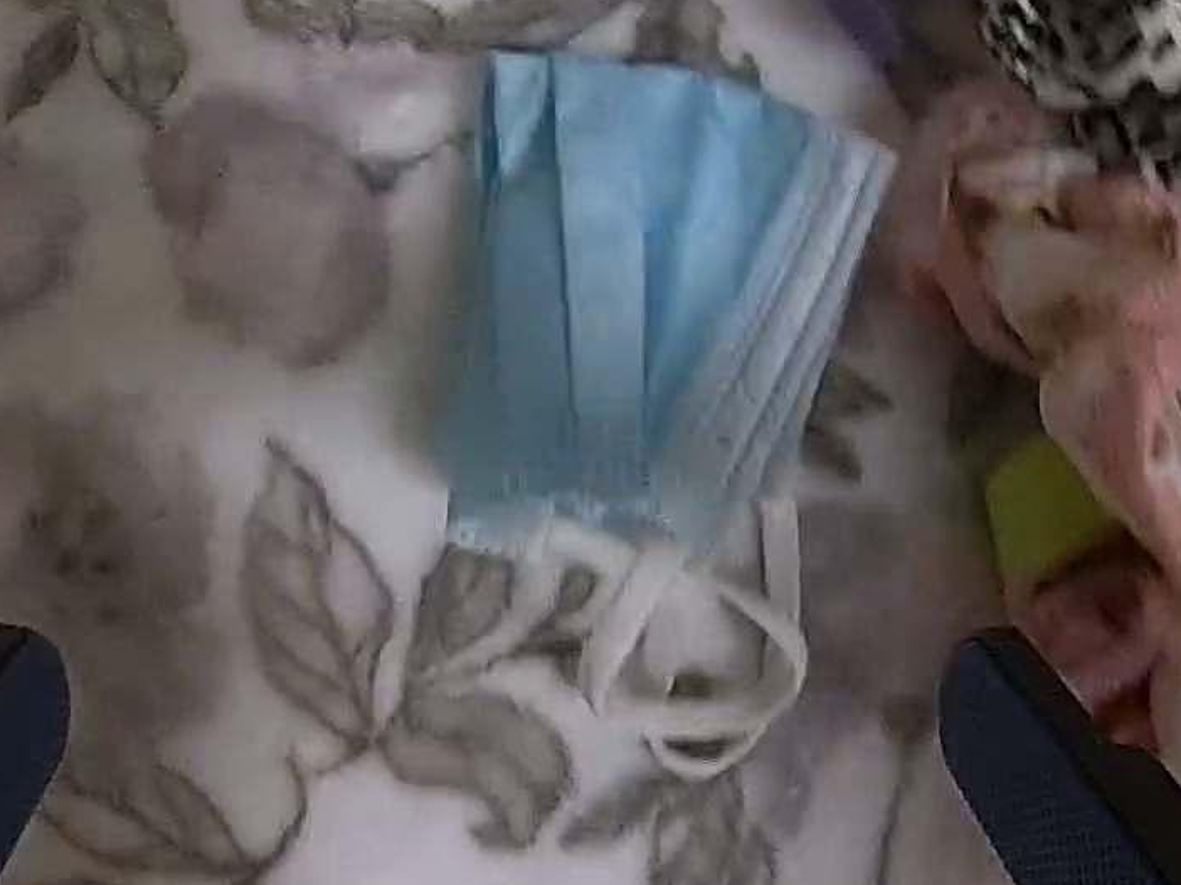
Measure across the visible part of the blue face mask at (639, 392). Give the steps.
Actual size ≈ 11.3 cm
Endpoints: (587, 689), (696, 74)
Size in the image = √((696 − 587)² + (689 − 74)²) = 625 px
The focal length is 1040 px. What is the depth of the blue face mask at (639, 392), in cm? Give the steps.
Distance from the camera = focal length × actual size / size in the image = 1040 × 11.3 / 625 = 18.8 cm
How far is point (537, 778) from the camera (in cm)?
16.7
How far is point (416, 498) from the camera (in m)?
0.18
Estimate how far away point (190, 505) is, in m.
0.18
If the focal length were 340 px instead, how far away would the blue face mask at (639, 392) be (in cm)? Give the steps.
Distance from the camera = focal length × actual size / size in the image = 340 × 11.3 / 625 = 6.1 cm
